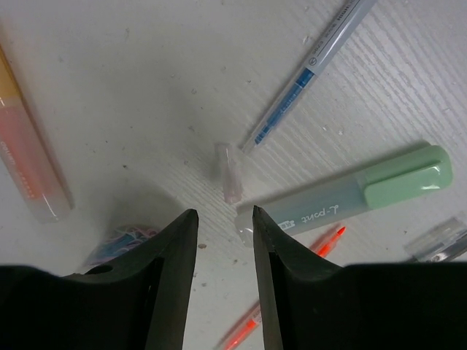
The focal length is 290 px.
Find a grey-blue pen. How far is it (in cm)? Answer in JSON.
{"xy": [355, 10], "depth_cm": 13.0}
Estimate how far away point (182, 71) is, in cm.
14.9
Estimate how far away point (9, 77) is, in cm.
15.1
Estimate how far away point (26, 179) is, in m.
0.169
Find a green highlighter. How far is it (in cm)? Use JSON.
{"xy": [416, 174], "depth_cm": 14.3}
